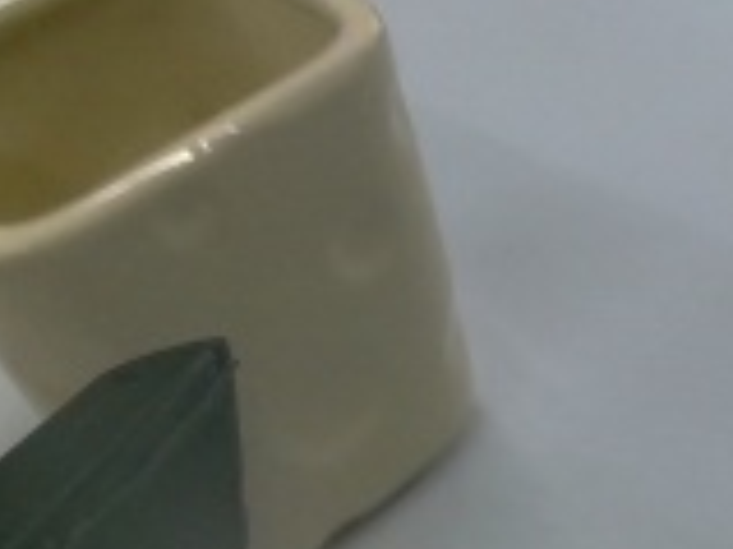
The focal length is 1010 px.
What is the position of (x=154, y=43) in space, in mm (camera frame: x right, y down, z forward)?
(-43, -48, 226)

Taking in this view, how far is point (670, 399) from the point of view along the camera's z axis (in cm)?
23.2

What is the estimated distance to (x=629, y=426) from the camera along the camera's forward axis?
0.230m

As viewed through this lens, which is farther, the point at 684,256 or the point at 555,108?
the point at 555,108

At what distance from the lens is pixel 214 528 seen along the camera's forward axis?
0.091 meters

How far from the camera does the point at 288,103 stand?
16.2 centimetres

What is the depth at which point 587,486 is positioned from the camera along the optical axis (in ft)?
0.725

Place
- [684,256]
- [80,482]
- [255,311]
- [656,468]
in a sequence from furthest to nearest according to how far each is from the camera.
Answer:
[684,256] → [656,468] → [255,311] → [80,482]

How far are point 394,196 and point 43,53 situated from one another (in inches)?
3.18

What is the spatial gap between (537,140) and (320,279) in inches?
6.05

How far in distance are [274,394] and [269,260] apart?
0.094 feet

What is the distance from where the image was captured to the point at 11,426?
0.280 metres

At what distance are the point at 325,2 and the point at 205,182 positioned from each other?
1.77 inches

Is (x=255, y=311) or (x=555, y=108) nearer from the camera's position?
(x=255, y=311)

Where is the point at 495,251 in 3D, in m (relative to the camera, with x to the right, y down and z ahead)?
(0.037, -0.006, 0.283)

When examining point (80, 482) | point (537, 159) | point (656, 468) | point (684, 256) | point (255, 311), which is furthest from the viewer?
point (537, 159)

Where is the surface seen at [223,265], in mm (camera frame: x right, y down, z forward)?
(-22, -1, 167)

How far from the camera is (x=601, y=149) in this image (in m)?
0.304

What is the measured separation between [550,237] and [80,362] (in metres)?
0.152

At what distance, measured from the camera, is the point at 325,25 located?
0.185 m

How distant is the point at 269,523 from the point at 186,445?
0.124 metres

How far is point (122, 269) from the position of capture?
0.157 meters

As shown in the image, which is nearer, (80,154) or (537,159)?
(80,154)
